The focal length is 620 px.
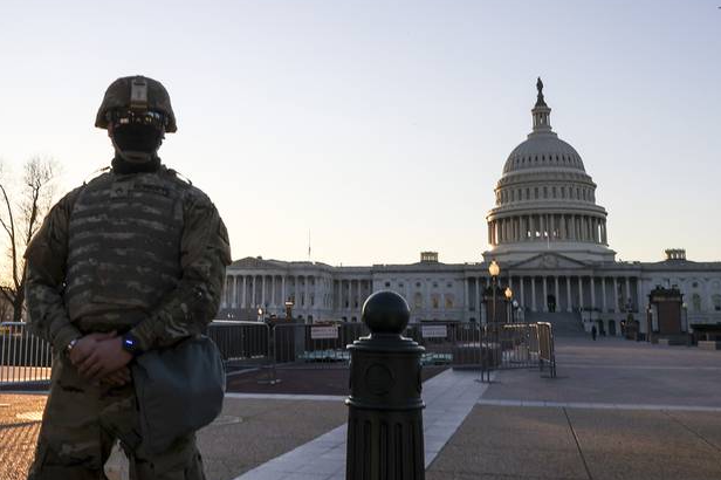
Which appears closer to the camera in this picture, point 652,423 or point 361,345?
point 361,345

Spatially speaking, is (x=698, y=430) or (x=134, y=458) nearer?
(x=134, y=458)

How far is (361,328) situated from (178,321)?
25.3m

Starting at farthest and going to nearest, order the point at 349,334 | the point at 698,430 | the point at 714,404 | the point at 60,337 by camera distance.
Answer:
the point at 349,334 > the point at 714,404 > the point at 698,430 > the point at 60,337

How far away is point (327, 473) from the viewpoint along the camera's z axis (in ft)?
21.4

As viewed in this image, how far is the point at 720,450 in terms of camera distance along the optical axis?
310 inches

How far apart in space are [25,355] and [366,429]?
14191 mm

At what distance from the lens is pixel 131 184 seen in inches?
125

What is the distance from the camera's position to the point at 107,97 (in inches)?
128

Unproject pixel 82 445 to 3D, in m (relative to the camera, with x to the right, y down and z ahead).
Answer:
(-1.29, 0.96, 2.83)

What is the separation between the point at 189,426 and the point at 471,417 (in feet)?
27.8

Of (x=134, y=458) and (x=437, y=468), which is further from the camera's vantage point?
(x=437, y=468)

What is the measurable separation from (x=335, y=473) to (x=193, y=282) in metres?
4.23

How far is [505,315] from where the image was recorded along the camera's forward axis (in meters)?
65.1

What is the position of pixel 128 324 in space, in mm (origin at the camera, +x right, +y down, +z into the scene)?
(-1133, 414, 2974)

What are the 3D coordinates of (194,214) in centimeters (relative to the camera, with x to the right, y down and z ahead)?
(-86, -13, 317)

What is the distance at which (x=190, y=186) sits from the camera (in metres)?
3.32

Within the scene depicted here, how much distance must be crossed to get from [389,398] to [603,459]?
17.9 ft

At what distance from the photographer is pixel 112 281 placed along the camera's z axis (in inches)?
118

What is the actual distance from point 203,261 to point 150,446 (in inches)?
34.7

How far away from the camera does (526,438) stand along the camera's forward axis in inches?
336

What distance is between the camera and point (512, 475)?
6.42 meters

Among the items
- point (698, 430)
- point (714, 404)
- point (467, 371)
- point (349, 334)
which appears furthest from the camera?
point (349, 334)
